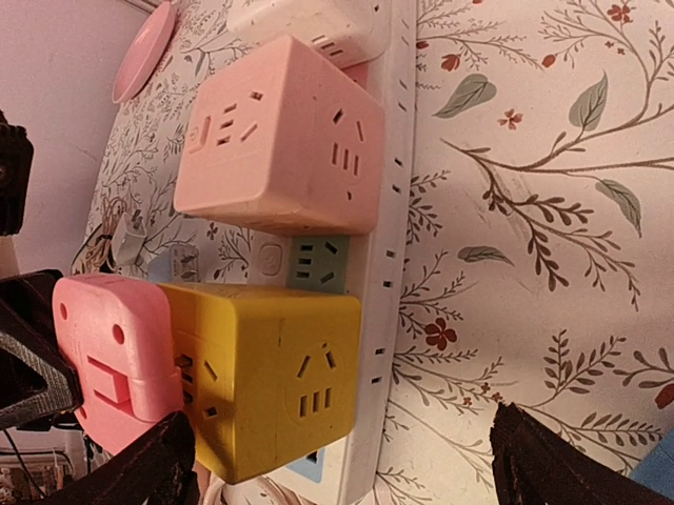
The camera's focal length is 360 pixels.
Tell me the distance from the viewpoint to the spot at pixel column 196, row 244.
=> 282 millimetres
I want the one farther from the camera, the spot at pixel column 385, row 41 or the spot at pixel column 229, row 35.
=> The spot at pixel column 229, row 35
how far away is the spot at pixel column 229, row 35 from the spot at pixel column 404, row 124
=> 282 millimetres
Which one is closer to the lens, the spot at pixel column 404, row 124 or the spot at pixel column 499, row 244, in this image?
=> The spot at pixel column 499, row 244
